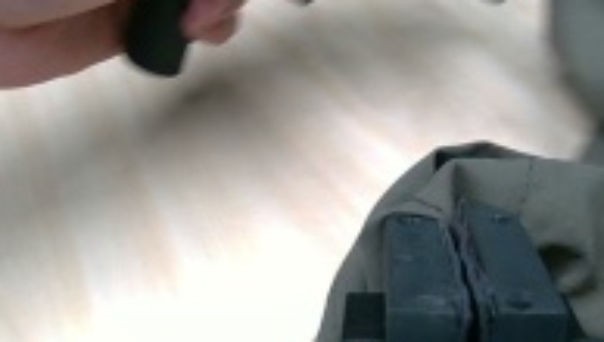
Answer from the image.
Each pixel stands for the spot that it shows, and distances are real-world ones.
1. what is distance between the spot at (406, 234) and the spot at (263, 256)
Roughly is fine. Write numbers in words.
five inches
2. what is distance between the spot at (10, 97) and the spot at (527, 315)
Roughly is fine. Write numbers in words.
twelve inches
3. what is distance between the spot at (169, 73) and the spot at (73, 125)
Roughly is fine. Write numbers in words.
three inches
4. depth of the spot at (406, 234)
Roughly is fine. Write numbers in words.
four inches
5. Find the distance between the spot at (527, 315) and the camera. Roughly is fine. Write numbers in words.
three inches
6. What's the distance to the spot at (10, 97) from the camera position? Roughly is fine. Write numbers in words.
thirteen inches
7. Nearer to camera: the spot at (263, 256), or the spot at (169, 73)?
the spot at (263, 256)
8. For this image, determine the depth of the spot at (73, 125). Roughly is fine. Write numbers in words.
twelve inches
